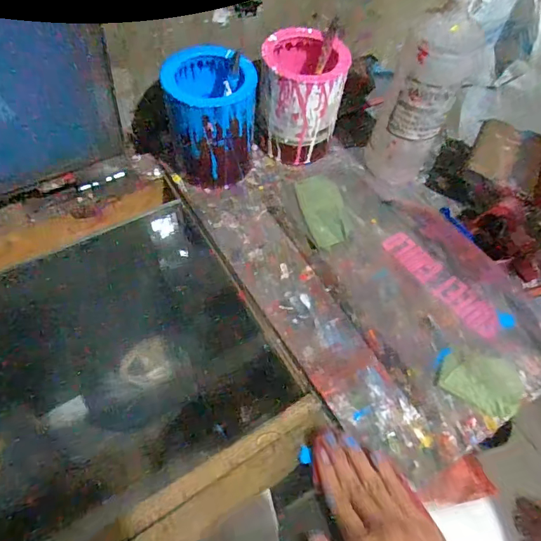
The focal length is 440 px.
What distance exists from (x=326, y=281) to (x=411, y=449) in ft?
0.669

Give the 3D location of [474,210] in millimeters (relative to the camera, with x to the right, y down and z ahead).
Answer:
(277, -81, 602)

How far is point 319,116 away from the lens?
56.9 centimetres

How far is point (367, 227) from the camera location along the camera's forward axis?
0.576 metres

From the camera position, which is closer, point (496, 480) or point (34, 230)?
point (34, 230)

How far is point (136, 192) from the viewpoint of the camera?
626mm

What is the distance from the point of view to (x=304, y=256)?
555mm

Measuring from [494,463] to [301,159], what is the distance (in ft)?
2.922

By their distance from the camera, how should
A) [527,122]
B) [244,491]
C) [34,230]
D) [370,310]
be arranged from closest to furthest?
[244,491], [370,310], [34,230], [527,122]

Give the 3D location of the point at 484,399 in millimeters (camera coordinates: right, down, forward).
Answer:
(225, 136, 466)

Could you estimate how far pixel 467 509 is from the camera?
1.017m

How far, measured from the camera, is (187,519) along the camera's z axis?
399mm

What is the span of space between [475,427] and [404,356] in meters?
0.098

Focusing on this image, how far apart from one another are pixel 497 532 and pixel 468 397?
2.499 ft

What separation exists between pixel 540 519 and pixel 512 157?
868 millimetres

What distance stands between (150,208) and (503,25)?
0.810 meters

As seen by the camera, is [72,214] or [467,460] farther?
[467,460]

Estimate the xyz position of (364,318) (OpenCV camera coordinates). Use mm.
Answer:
(109, 56, 515)

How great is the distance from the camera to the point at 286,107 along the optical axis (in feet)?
1.846

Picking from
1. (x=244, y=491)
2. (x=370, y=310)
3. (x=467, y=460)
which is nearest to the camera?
(x=244, y=491)

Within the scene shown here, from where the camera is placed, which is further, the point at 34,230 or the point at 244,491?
the point at 34,230

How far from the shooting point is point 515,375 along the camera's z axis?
1.583 ft

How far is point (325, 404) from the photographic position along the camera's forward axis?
462 mm
